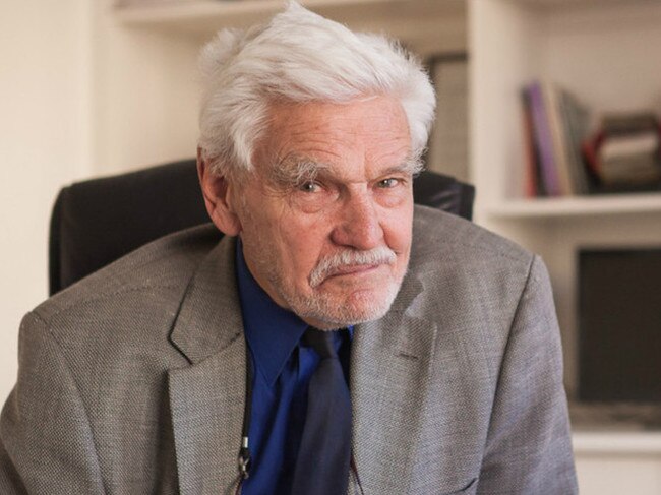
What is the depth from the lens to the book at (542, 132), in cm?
262.9
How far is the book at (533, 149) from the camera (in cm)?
265.2
